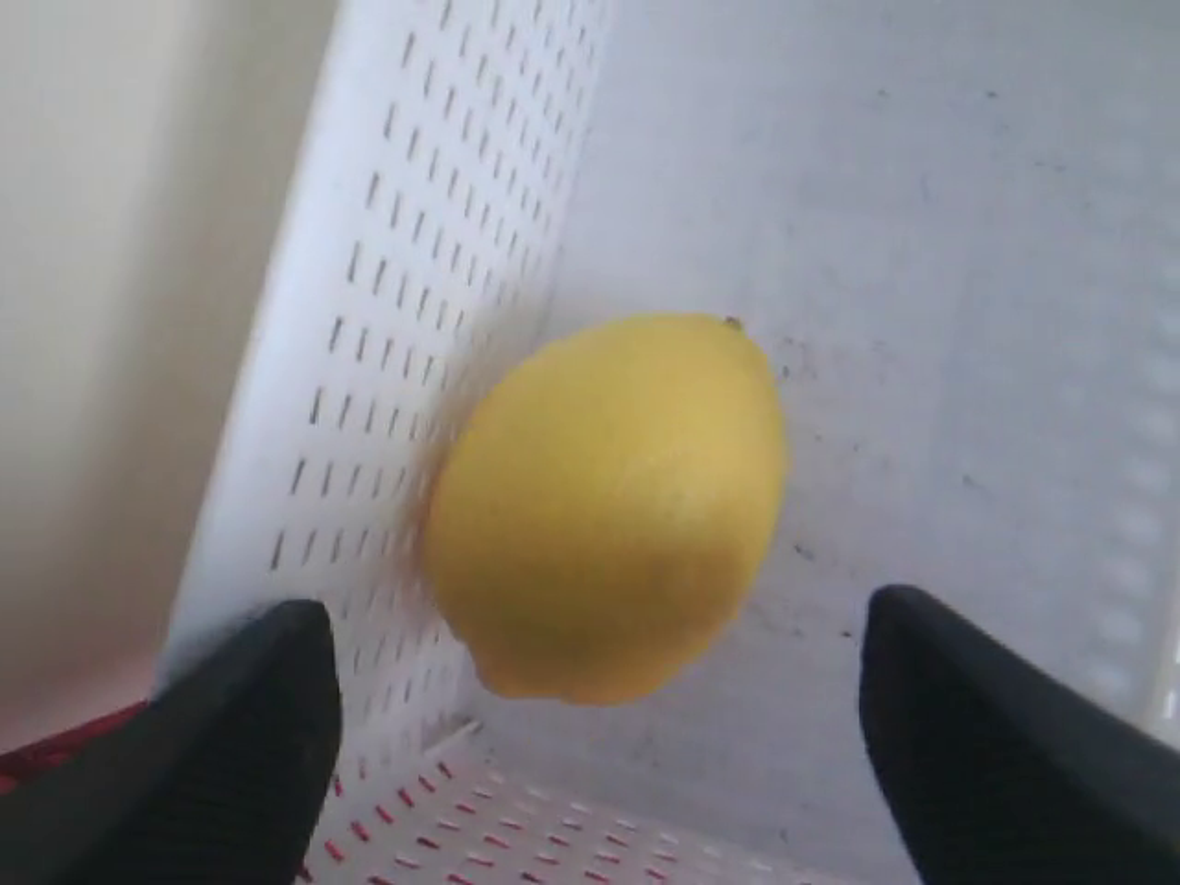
The real-world width of the lemon is close to 2.2in.
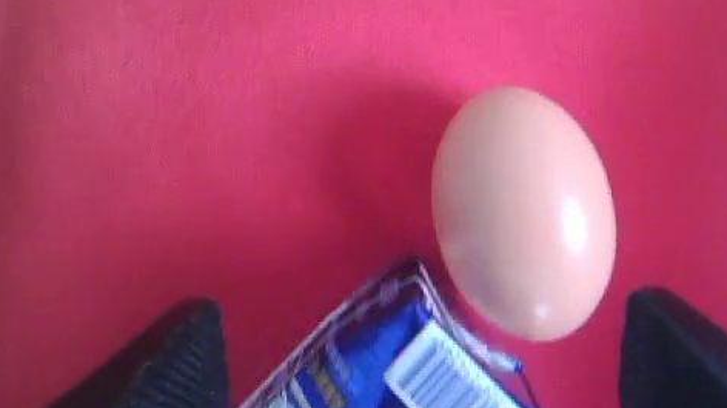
The real-world width of the egg is close to 1.6in.
